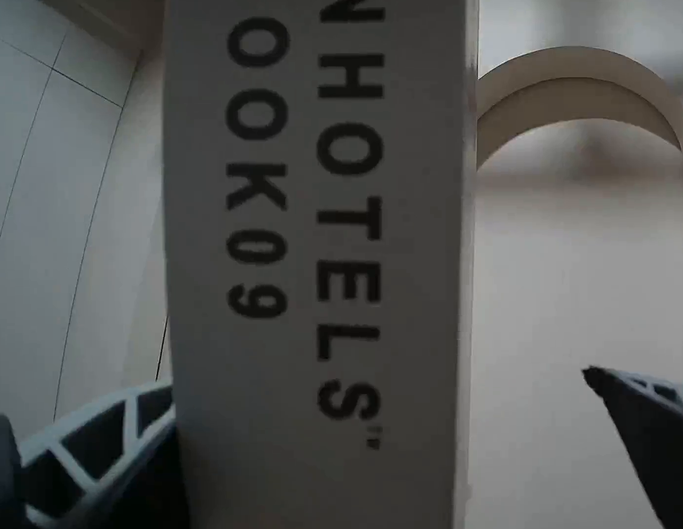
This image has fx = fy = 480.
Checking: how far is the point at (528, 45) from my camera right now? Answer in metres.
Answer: 1.45
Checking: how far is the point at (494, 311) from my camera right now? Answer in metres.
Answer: 1.51
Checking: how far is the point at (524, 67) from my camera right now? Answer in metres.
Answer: 1.51
